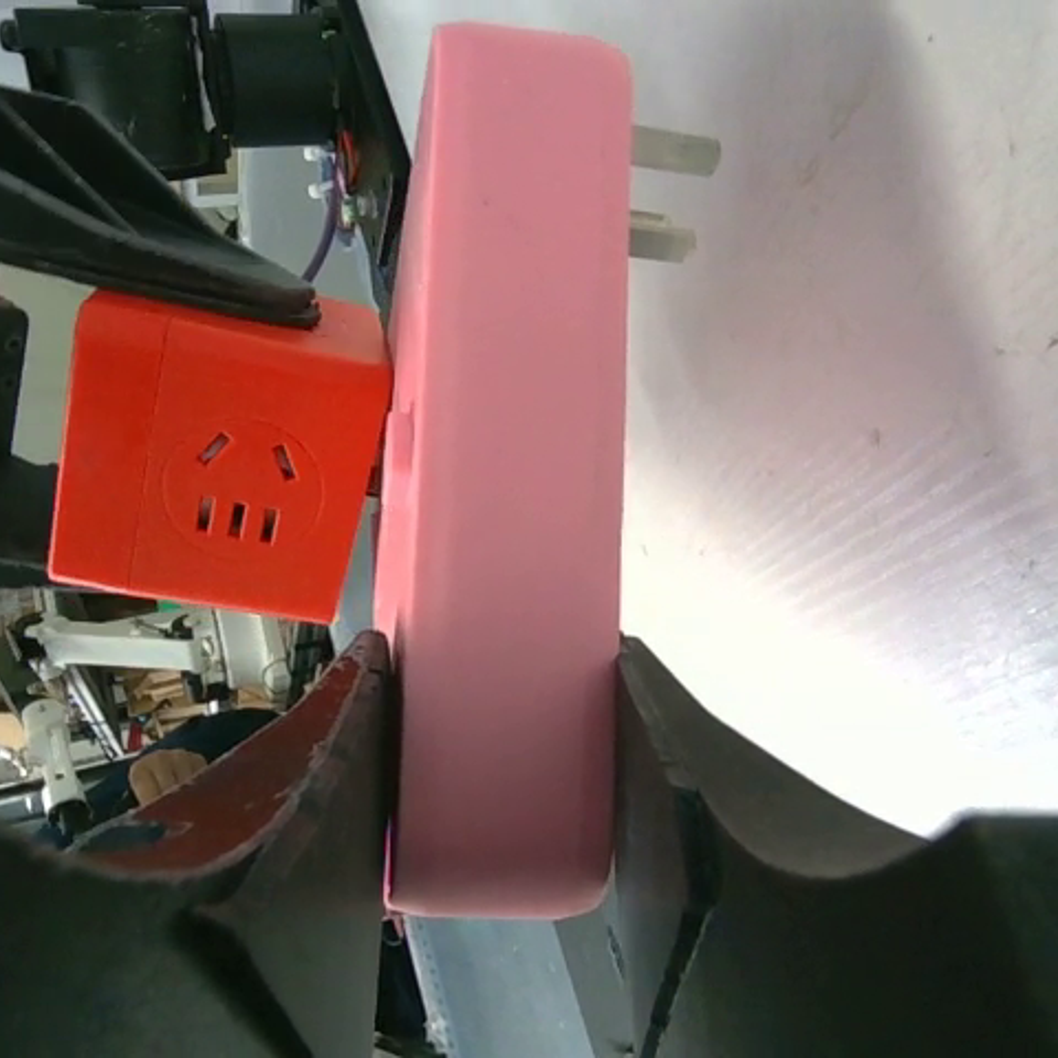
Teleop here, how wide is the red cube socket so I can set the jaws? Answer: From the image, the width of the red cube socket is estimated at 5 cm.
